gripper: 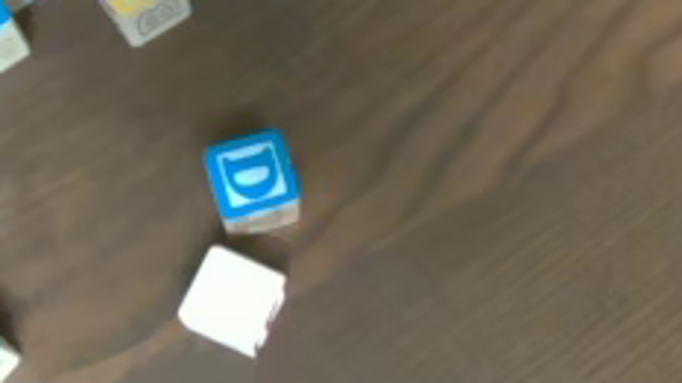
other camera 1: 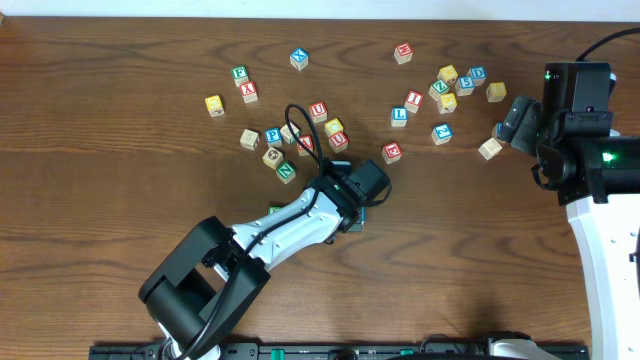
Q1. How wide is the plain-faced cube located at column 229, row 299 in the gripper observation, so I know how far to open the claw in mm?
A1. 33 mm

